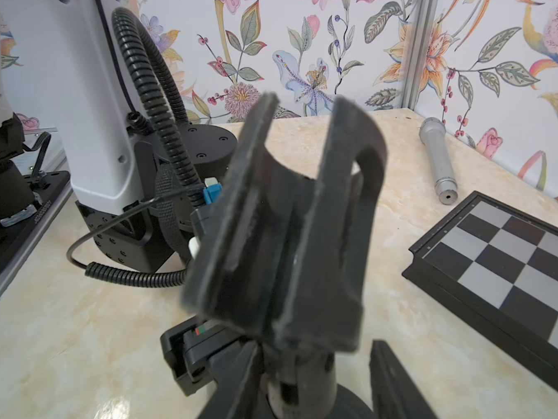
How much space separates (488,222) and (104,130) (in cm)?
37.5

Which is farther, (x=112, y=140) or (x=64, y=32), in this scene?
(x=112, y=140)

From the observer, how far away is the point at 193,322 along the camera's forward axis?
0.605 feet

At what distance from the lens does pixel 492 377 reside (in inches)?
8.38

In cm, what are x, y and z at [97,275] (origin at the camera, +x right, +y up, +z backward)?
(-14.2, -4.9, -24.3)

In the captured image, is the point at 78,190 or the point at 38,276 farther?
the point at 38,276

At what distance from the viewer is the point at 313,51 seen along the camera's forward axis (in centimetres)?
63.4

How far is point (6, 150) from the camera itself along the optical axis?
0.359 meters

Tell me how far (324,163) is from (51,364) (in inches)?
12.23

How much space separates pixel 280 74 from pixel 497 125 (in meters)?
0.471

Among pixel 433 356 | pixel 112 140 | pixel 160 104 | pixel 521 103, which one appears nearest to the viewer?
pixel 160 104

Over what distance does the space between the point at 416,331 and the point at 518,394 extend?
0.084 m

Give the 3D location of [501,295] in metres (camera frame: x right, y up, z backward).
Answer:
(0.199, -0.072, -0.225)

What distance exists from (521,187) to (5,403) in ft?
2.091

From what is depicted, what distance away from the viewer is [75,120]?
0.650 feet

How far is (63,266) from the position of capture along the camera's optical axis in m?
0.350

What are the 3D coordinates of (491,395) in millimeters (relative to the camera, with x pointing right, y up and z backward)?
(171, -139, -205)

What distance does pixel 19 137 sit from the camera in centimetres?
37.2

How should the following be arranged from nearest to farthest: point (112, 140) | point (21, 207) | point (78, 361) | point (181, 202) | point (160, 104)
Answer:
1. point (160, 104)
2. point (181, 202)
3. point (112, 140)
4. point (78, 361)
5. point (21, 207)

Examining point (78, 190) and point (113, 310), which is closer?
point (78, 190)

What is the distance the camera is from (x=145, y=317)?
0.288 meters

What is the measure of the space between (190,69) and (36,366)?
54.5 cm

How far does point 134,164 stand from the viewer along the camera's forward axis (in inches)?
8.80
